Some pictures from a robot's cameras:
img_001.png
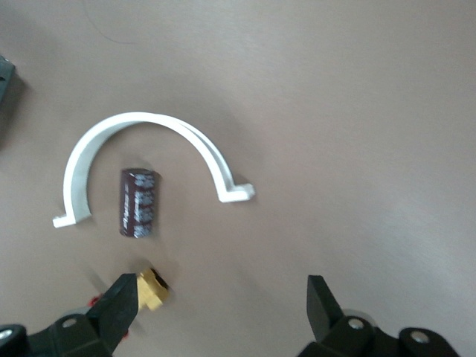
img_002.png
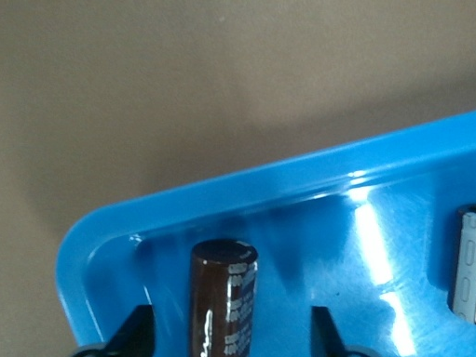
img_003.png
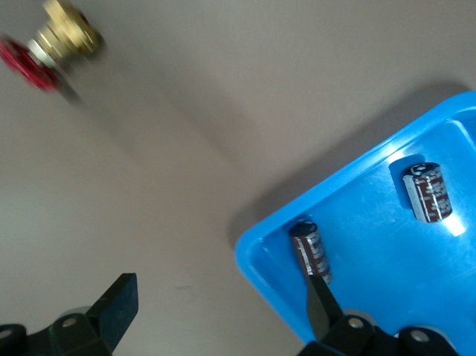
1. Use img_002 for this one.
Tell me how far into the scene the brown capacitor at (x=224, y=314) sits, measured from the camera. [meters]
Around 0.151 m.
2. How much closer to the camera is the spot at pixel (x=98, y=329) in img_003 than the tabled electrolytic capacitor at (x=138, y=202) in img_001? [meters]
0.148 m.
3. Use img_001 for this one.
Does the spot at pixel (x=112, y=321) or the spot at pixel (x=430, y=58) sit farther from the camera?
The spot at pixel (x=430, y=58).
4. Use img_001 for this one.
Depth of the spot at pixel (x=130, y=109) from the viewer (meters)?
Around 0.272 m.
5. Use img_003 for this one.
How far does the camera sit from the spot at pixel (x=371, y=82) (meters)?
Around 0.247 m.
